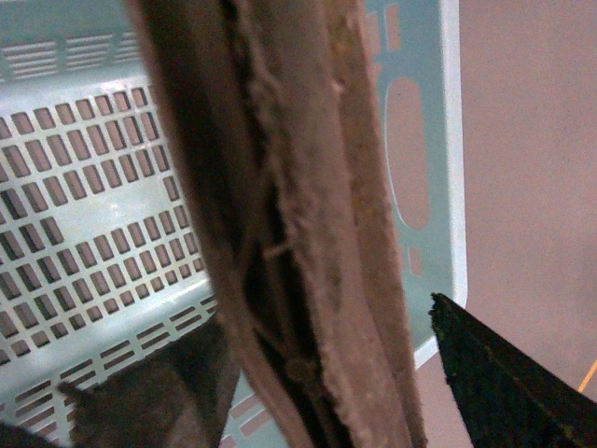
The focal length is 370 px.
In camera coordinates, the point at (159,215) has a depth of 12.0 inches.
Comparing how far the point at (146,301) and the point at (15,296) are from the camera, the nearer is the point at (15,296).
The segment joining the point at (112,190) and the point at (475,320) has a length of 10.8 inches.
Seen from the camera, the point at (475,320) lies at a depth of 3.3 inches.
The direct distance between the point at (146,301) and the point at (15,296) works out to 3.5 inches.
